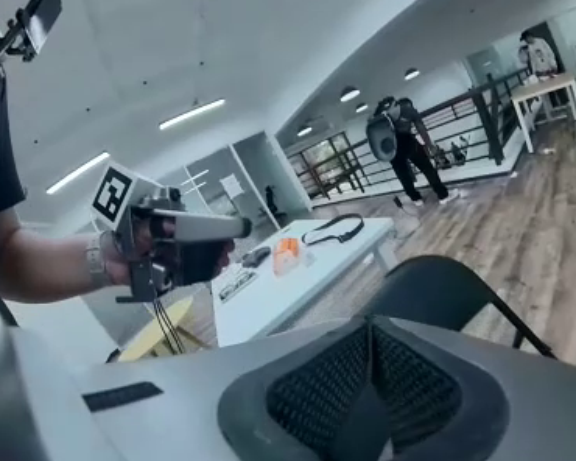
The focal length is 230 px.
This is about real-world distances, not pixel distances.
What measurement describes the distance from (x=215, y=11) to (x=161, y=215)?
376.0 cm

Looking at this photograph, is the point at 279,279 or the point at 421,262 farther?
the point at 279,279

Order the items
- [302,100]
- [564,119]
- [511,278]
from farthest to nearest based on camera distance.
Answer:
[302,100] → [564,119] → [511,278]

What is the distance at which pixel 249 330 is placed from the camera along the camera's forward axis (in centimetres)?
59.9

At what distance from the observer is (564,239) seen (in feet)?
2.385

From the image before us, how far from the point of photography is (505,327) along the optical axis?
2.358 feet

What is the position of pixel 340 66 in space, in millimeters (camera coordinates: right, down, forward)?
(598, -2313, 2802)

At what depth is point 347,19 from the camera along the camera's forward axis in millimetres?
2222

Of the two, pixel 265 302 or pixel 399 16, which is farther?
pixel 399 16

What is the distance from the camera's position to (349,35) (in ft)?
7.676

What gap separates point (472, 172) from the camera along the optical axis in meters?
2.075

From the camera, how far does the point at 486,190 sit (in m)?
1.691

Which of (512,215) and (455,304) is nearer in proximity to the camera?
(455,304)

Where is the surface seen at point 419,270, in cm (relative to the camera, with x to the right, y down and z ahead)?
(23.7, 8.1, 38.8)

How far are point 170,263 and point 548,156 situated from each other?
3.007 meters

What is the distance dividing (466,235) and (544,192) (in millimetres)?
782

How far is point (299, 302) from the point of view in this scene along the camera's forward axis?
603 millimetres

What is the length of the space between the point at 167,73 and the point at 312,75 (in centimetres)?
245.5

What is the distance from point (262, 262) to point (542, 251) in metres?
1.497

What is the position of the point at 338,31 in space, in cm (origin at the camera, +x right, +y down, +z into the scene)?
(48.4, -262.1, 245.2)

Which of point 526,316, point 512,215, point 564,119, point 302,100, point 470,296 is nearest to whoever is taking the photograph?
point 470,296

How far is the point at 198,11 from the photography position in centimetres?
241.9

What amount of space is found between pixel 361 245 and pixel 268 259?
501 millimetres
